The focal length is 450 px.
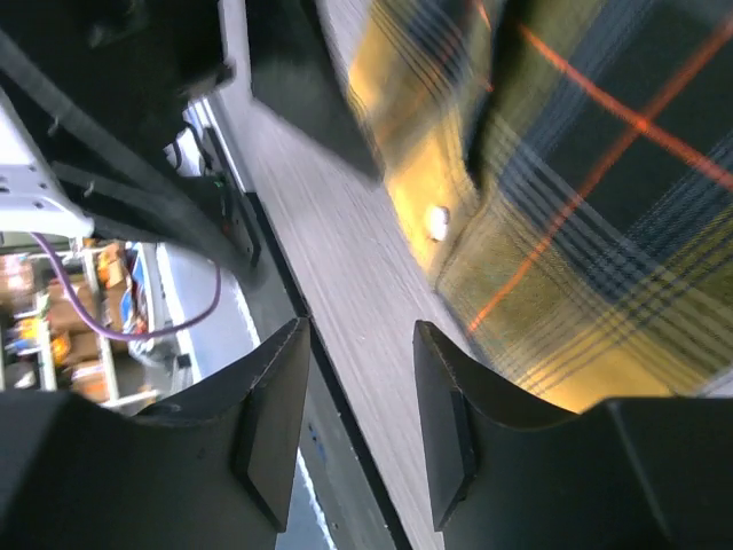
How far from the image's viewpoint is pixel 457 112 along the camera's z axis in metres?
0.18

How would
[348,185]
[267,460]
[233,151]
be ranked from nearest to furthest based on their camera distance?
[267,460] → [348,185] → [233,151]

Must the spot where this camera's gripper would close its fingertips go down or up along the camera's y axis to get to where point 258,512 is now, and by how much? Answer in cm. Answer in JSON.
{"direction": "down", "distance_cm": 2.6}

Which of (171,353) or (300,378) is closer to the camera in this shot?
(300,378)

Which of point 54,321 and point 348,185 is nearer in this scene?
point 348,185

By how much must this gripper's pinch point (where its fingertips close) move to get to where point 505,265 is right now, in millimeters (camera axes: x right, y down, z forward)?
(53, -21, 15)

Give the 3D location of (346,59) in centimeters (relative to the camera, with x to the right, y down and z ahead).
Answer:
(-1.4, -14.0, 29.0)

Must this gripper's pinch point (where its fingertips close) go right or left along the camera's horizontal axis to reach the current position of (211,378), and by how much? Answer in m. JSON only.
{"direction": "left", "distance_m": 0.030}

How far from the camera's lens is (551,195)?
5.79 inches

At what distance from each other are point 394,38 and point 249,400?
20.2 centimetres

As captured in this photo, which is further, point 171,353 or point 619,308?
point 171,353

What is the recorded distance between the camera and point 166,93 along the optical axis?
17.3 centimetres

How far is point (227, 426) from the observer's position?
65 millimetres

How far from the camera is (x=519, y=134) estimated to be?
15.8 cm

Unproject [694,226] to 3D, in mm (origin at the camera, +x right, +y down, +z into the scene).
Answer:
(83, -12, 113)

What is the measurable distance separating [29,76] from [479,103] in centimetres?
14.3

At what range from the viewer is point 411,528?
1.011ft

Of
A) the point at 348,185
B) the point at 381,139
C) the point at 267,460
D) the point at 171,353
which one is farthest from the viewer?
the point at 171,353

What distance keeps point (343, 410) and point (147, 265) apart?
2.768ft

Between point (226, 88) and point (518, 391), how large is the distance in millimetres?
503

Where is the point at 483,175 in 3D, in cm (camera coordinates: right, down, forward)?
(4.4, -3.8, 17.1)

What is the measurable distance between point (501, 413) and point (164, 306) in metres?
1.11

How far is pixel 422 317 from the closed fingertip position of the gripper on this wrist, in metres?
0.12

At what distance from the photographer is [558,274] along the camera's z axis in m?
0.15

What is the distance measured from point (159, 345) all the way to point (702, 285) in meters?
1.24

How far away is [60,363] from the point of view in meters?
3.44

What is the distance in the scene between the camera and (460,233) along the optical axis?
7.10 inches
